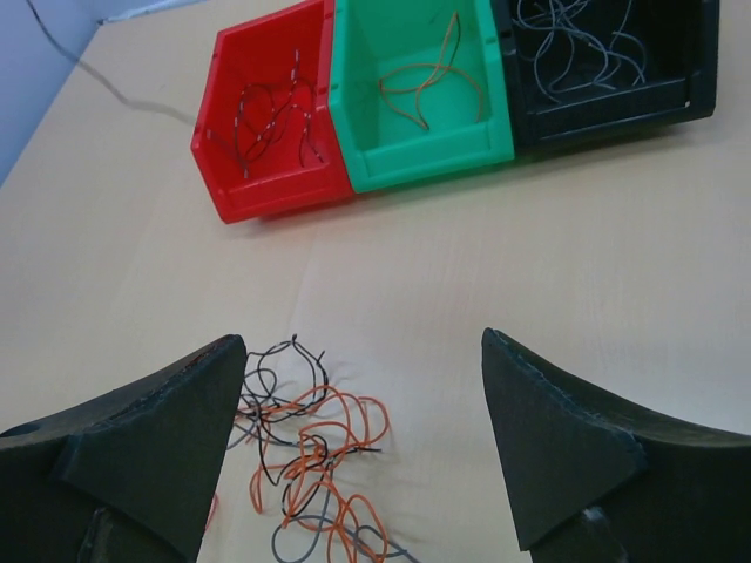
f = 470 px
Q: Where, right or left, would the black bin @ (595, 69) be in a left-right mirrored copy of the picture?
A: left
Q: If the camera turned away from the black bin @ (595, 69) by mistake, from which edge of the view would the black bin @ (595, 69) leave, left or right?
A: right
